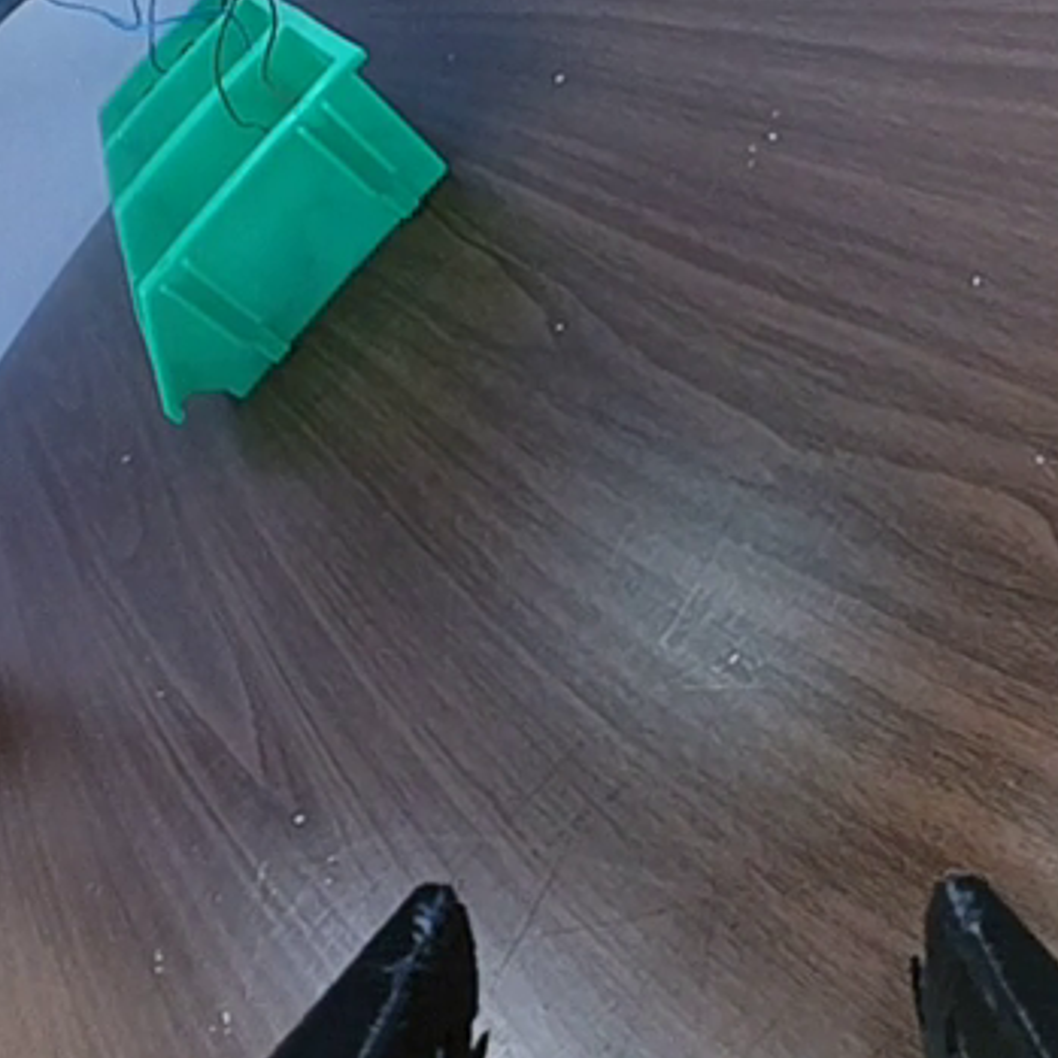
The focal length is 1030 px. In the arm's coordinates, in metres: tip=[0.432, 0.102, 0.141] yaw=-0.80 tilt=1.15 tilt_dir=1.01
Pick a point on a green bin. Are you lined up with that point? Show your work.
Green bin: at (259, 189)
Where the gripper would land if lowered vertically: (994, 994)
Gap right in the image ≈ -0.232 m
Gap up in the image ≈ 0.308 m
Image right, in the arm's axes = (cos(yaw), sin(yaw)) = (cos(-0.80), sin(-0.80)) = (0.697, -0.717)
Image up, in the arm's axes = (-sin(yaw), cos(yaw)) = (0.717, 0.697)
Move = gap right · image right + gap up · image up = -0.232 · (0.697, -0.717) + 0.308 · (0.717, 0.697) = (0.059, 0.381) m
Target = tip + move = (0.432, 0.102) + (0.059, 0.381) = (0.491, 0.483) m
Length of the move = √(0.059² + 0.381²) = 0.386 m
Lined up (within 0.02 m)? 0.386 ≥ 0.02, so no
